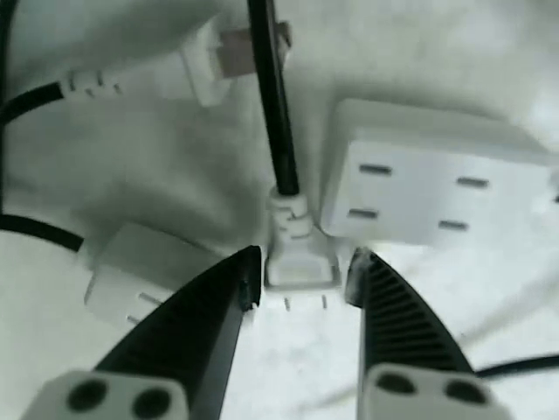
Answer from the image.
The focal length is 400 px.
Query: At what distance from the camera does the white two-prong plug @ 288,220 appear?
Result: 0.114 m from the camera.
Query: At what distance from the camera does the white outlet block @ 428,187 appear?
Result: 0.102 m from the camera.
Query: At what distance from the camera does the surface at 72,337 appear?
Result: 0.169 m from the camera.
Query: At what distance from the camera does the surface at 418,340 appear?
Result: 0.090 m from the camera.
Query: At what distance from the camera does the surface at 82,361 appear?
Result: 0.177 m from the camera.
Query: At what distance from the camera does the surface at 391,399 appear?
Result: 0.070 m from the camera.
